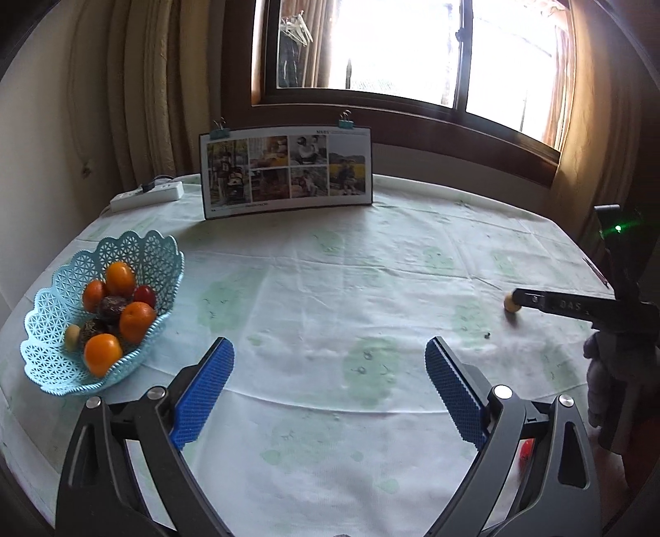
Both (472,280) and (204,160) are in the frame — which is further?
(204,160)

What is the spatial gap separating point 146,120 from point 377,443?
3.113ft

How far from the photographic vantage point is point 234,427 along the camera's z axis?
145 mm

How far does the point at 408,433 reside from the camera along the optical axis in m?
0.148

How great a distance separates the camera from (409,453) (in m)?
0.135

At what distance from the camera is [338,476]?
0.124 m

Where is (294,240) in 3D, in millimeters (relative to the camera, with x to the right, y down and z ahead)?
(-45, -40, 336)

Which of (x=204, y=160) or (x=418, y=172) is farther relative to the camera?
(x=418, y=172)

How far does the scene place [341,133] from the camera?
0.388 m

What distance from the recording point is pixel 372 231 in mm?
367

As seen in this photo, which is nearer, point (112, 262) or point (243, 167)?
point (112, 262)

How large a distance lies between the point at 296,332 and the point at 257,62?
0.879m

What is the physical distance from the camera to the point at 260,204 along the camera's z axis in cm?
39.5

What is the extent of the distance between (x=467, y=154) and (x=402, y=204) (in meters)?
0.496

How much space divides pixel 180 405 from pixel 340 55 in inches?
42.82

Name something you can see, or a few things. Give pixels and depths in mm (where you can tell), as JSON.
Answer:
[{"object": "light blue basket", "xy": [45, 364]}, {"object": "small tan fruit", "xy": [511, 301], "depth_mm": 238}]

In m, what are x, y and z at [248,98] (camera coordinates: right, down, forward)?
(-0.262, -0.564, 0.664)

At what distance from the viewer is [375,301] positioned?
254 millimetres
